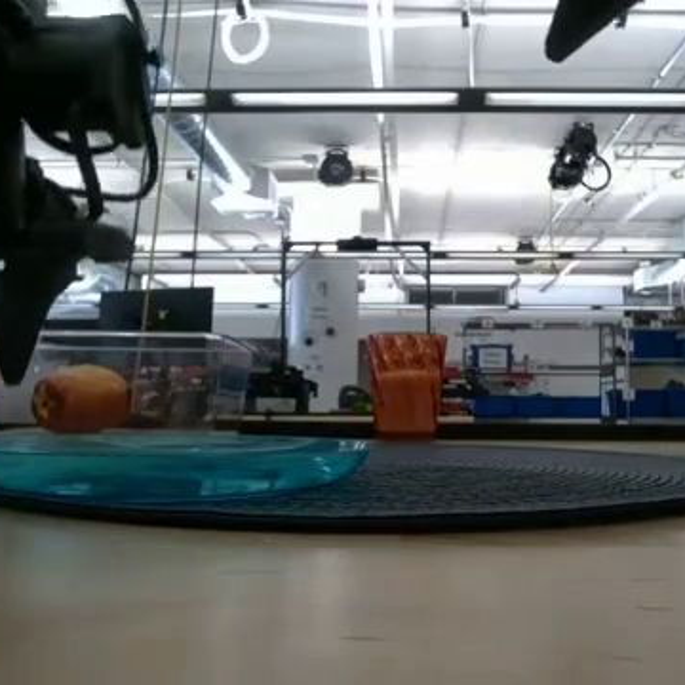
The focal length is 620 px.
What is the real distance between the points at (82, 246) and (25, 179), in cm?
9.2
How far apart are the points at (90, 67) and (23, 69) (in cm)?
3.9
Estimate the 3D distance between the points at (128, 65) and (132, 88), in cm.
1.4
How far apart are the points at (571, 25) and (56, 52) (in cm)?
30.3
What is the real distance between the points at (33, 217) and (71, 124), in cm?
6.4
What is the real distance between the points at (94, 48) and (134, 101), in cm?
3.7
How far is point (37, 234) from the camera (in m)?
0.345
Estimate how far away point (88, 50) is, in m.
0.352
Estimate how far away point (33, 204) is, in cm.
40.2
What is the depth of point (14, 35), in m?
0.360
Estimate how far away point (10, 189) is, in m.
0.378
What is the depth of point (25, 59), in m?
0.352
